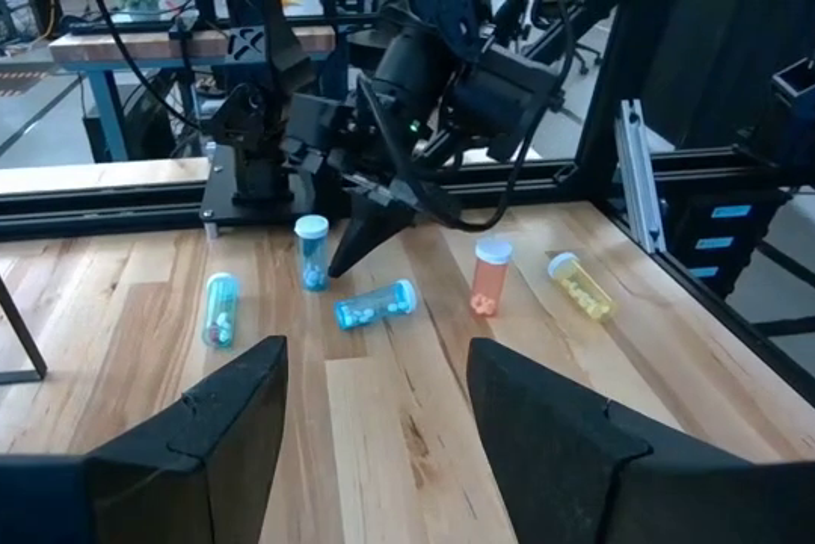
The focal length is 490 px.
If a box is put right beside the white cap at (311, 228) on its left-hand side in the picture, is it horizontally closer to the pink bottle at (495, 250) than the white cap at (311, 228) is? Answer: No
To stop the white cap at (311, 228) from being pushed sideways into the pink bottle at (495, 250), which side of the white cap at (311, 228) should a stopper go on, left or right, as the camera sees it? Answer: Right
